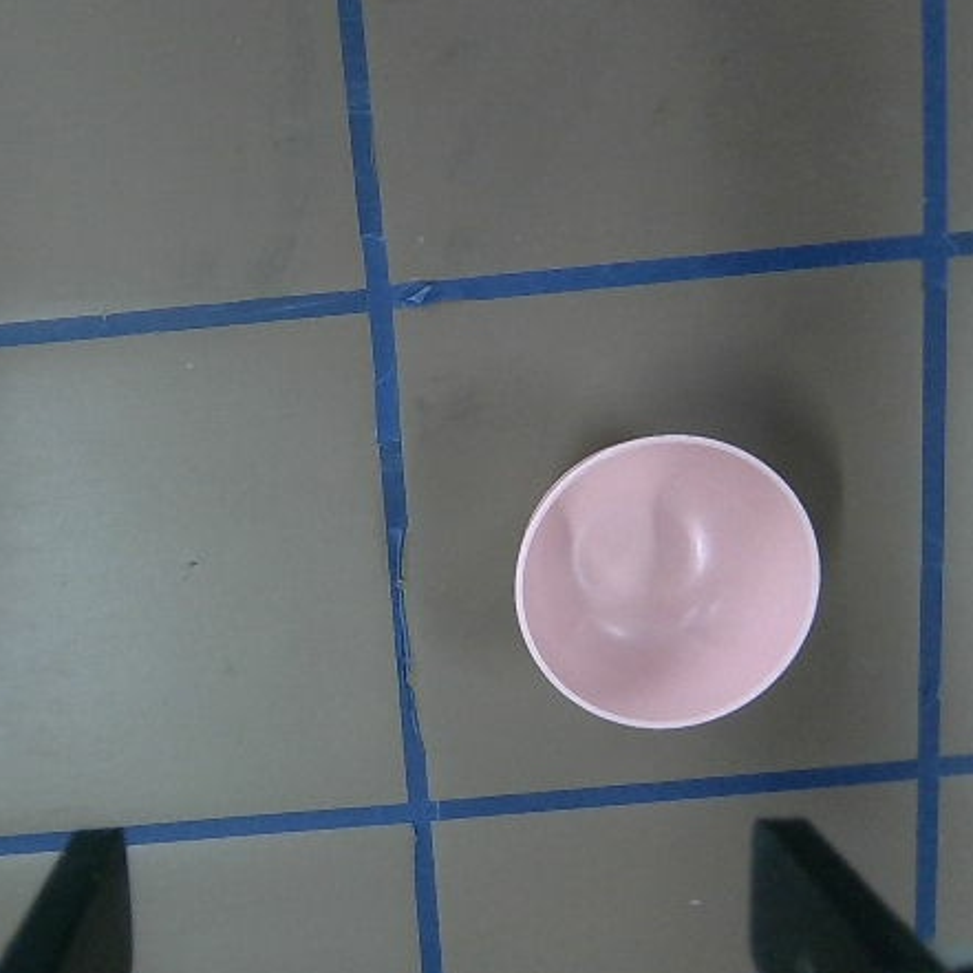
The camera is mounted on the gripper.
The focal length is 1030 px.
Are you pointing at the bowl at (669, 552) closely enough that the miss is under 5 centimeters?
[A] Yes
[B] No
[B]
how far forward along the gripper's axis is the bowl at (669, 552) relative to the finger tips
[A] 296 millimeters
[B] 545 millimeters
[A]
